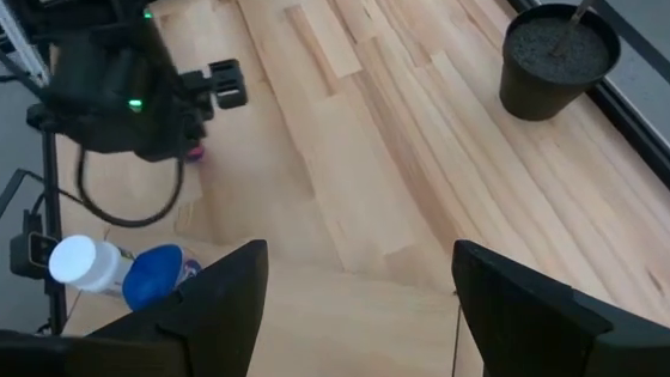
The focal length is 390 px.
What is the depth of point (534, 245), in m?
0.441
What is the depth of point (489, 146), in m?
0.499
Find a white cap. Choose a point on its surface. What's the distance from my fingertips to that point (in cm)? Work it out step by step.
Where the fingertips would meet: pixel (366, 254), depth ≈ 10.9 cm
White cap: pixel (77, 262), depth ≈ 34.2 cm
Ahead = object depth - fingertip depth = 34.2 - 10.9 = 23.3 cm
Right of the fingertips ≈ -23.3 cm
Down from the fingertips ≈ 4.7 cm
Total distance = sqrt(ahead^2 + right^2 + down^2) = sqrt(23.3^2 + (-23.3)^2 + 4.7^2) = 33.3 cm
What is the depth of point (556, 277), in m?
0.425
